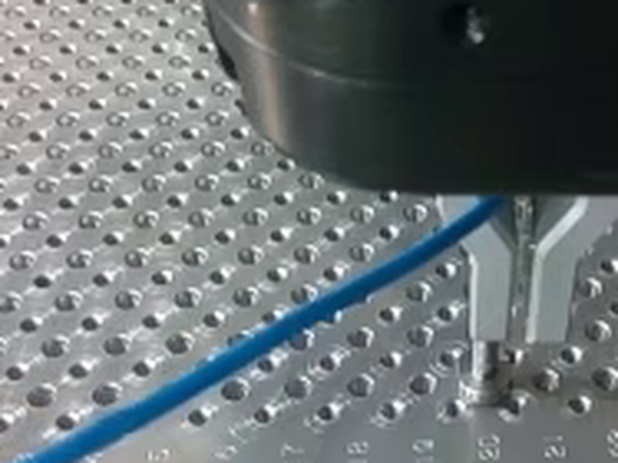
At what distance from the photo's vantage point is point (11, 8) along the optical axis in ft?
1.625

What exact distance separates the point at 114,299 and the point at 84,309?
0.010m

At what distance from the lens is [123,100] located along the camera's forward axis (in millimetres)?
438

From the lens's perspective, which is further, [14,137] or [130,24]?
[130,24]

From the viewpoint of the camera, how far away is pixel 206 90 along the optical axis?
1.441 ft

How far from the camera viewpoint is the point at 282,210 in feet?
1.256

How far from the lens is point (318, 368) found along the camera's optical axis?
32.8 cm

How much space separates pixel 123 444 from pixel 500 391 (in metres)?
0.117

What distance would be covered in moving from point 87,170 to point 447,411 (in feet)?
0.590

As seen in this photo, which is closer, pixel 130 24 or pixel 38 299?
pixel 38 299

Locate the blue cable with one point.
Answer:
(143,418)

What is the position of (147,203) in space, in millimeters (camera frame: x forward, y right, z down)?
(392, -60, -10)

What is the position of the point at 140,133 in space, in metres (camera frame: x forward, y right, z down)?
(0.425, -0.068, -0.039)

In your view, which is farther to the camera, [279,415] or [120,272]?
[120,272]

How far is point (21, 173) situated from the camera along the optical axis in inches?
16.10

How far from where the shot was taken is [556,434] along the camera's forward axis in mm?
300

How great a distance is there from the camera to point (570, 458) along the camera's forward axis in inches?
11.58

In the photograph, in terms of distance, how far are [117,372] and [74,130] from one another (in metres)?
0.130
